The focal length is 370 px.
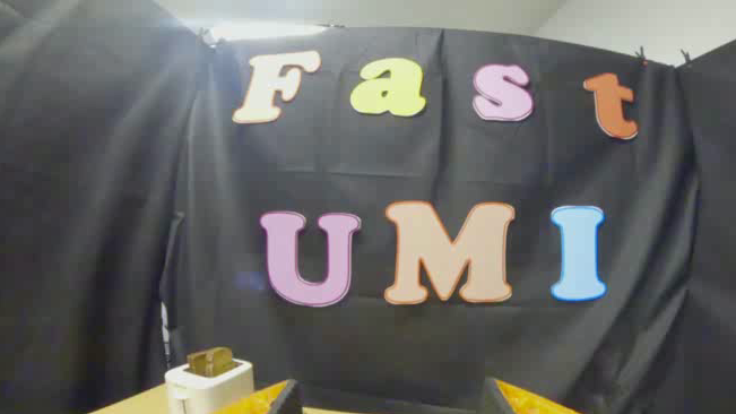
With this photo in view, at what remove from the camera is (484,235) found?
3.061 feet

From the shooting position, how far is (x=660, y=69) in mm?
927

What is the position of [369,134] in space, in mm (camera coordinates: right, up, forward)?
(1, 248, 1081)

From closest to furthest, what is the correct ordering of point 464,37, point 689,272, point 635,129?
1. point 689,272
2. point 635,129
3. point 464,37

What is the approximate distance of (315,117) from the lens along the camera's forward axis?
1131 millimetres

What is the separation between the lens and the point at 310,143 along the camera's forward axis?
1111 mm

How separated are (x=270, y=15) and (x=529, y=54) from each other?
3.249ft

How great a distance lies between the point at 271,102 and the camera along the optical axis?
3.858 ft

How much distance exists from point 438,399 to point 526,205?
0.655 meters

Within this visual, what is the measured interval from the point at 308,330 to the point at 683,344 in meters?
1.093

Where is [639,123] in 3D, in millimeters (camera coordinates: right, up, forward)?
(853, 335, 932)

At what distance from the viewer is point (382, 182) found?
102.9cm

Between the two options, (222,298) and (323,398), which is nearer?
(323,398)

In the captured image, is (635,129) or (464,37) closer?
(635,129)

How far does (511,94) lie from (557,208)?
1.411 feet

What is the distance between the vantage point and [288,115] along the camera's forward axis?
3.777 ft

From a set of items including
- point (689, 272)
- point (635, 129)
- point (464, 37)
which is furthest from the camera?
point (464, 37)

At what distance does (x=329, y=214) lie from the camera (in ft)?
3.410

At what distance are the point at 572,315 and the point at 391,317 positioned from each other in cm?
48.6

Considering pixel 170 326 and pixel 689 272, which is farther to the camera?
pixel 170 326

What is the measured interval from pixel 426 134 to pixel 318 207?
1.288 feet

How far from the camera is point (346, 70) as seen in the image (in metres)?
1.160

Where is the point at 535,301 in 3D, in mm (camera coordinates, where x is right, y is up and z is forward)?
(432, -276, 862)
